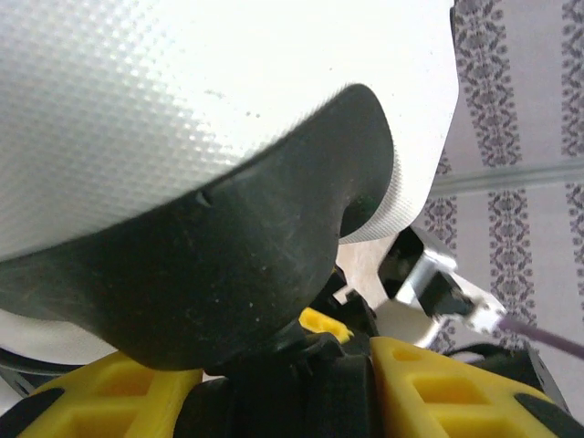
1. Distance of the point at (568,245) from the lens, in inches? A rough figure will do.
25
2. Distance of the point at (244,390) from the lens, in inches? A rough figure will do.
3
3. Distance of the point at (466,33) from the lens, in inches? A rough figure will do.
20
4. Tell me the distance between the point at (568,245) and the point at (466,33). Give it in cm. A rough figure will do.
43
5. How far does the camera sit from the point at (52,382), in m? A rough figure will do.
0.07
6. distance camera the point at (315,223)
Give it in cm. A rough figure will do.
6
